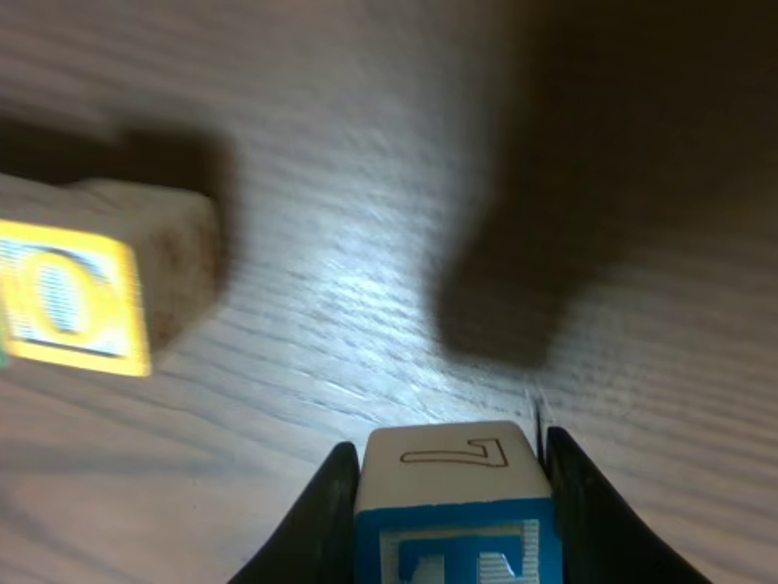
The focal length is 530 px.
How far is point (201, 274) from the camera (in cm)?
11.6
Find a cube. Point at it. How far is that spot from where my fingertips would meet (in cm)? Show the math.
Where the fingertips would meet: at (436, 483), depth ≈ 9.5 cm
Cube: at (454, 505), depth ≈ 7.5 cm
Forward = object depth - fingertip depth = 7.5 - 9.5 = -2.0 cm
Right of the fingertips ≈ 0.3 cm
Down from the fingertips ≈ -0.4 cm
Distance = √(forward² + right² + down²) = √((-2.0)² + 0.3² + (-0.4)²) = 2.1 cm
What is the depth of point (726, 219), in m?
0.103
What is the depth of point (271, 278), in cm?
12.2
